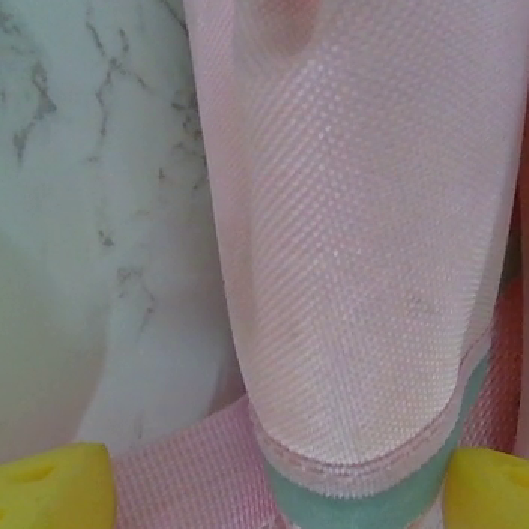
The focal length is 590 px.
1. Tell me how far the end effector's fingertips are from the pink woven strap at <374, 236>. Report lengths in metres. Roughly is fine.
0.05
